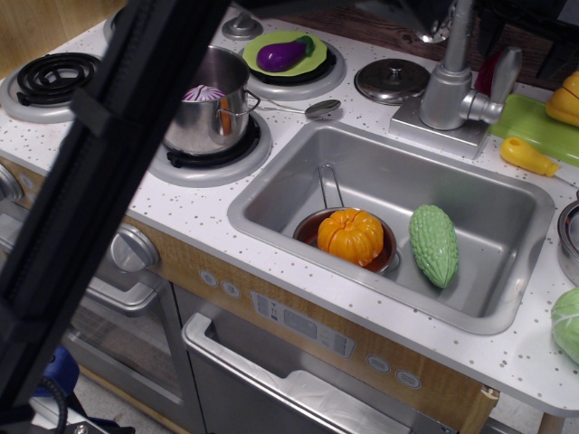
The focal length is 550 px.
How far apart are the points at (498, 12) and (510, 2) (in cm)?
1.8
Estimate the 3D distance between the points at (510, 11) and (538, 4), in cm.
3.3
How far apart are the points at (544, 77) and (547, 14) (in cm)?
6.7
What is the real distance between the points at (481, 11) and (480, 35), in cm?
2.1
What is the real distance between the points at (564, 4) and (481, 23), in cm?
6.4
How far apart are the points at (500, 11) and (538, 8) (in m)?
0.035
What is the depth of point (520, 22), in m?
0.458
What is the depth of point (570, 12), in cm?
43.3
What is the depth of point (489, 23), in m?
0.464
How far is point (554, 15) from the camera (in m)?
0.429
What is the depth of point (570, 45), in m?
0.440
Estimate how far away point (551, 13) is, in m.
0.429
